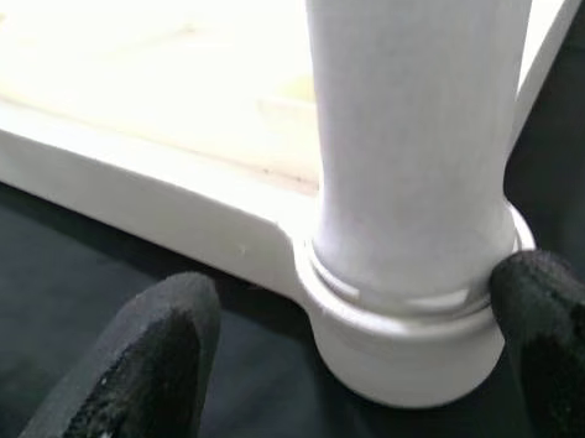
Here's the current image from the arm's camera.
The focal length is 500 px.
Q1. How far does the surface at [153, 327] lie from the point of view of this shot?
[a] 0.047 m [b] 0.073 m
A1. b

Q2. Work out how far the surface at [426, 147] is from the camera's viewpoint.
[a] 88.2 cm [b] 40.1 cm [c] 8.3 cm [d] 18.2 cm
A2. c

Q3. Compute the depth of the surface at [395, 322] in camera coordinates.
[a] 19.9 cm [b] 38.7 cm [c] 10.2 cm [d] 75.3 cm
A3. c

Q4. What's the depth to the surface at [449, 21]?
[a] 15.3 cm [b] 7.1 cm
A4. b

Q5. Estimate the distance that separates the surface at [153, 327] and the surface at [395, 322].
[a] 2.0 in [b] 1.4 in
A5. a

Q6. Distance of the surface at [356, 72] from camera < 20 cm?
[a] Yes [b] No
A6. a

